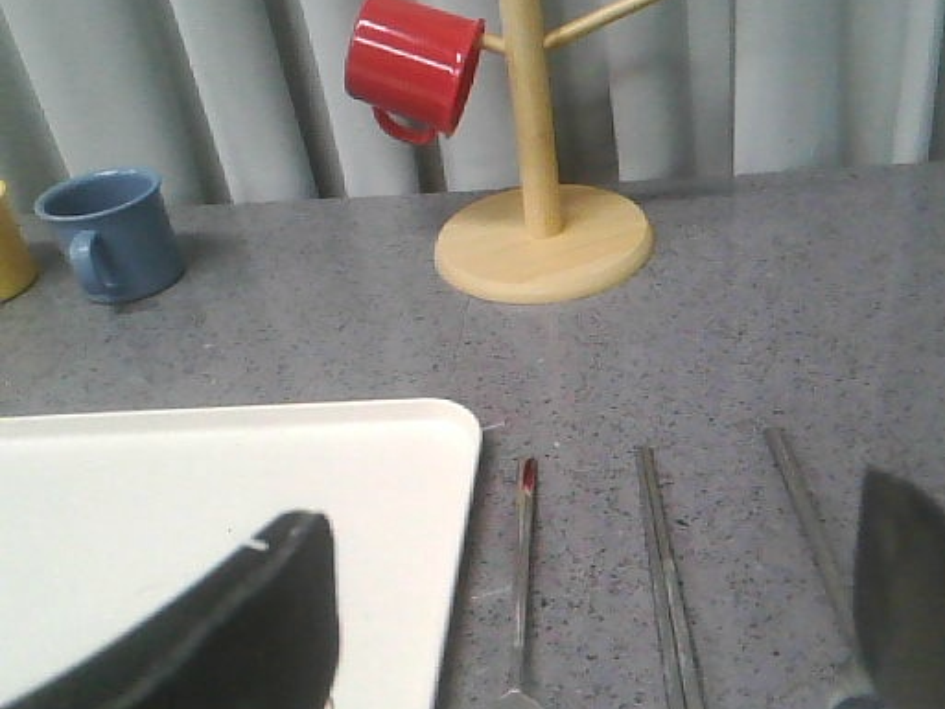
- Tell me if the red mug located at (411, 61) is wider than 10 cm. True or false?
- False
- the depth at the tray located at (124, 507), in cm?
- Around 42.8 cm
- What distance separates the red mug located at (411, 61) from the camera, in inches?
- Around 20.3 in
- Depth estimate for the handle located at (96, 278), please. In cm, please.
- Around 57.2 cm
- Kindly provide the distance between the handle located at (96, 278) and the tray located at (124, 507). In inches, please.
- Around 8.0 in
